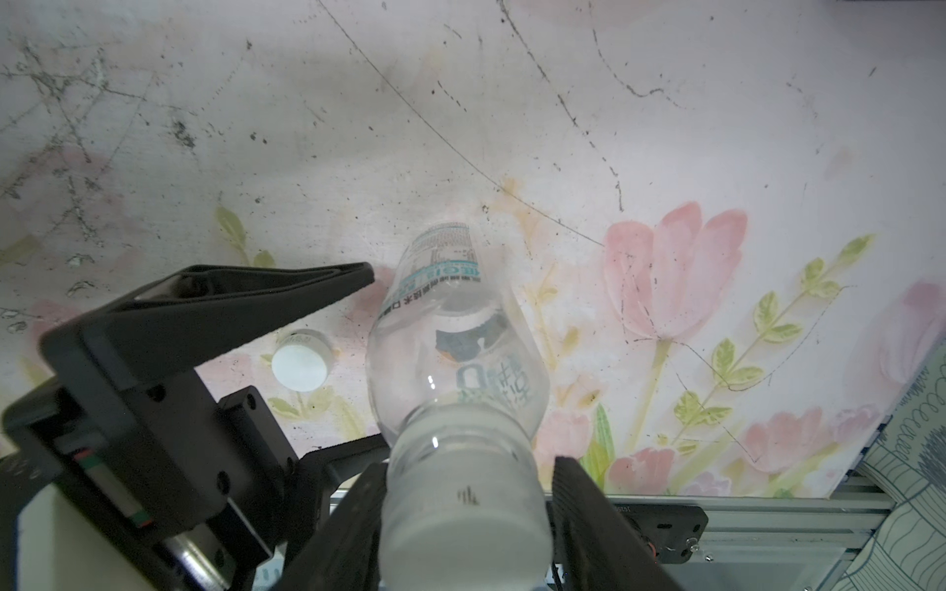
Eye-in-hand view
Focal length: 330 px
Position of the shorter bottle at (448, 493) w.r.t. the fingertips, camera axes x right, y down, z forward, in meters.
[-0.005, -0.009, -0.023]
